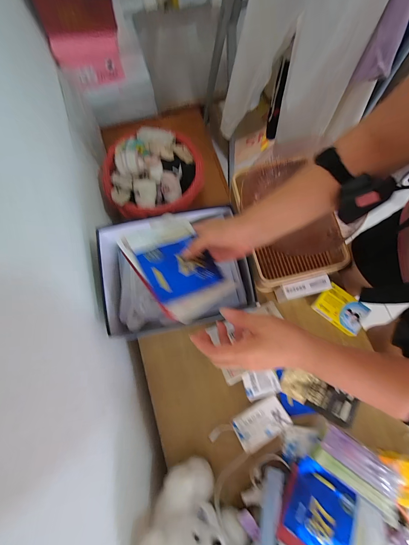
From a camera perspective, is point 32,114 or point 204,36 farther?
point 204,36

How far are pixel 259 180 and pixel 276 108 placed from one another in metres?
0.557

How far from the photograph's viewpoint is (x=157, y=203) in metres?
0.704

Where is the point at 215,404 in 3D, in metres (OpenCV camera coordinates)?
(0.028, 0.289, 0.535)

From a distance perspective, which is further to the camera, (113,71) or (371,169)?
(113,71)

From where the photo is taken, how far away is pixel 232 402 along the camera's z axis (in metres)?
0.535

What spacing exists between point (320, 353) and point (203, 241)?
225mm

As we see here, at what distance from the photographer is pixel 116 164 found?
69.2cm

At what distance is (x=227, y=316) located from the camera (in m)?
0.320

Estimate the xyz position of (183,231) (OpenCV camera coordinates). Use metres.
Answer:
(-0.034, -0.073, 0.438)

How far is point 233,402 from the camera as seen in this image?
0.536m

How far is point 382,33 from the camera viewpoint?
0.404 m

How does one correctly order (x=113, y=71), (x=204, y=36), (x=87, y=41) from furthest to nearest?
(x=204, y=36)
(x=113, y=71)
(x=87, y=41)

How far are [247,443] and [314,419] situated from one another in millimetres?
149

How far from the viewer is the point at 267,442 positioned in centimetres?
47.9

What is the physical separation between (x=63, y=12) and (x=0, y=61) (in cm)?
21.2

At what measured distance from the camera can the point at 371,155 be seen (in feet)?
0.960

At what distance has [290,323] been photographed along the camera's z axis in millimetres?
292

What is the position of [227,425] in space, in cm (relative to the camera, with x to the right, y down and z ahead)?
(5.0, 31.4, 49.8)

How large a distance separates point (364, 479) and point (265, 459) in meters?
0.176

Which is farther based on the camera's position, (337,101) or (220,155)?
(220,155)

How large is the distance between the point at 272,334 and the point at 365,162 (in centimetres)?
24.5

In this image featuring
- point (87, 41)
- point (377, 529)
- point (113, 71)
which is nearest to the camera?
point (377, 529)
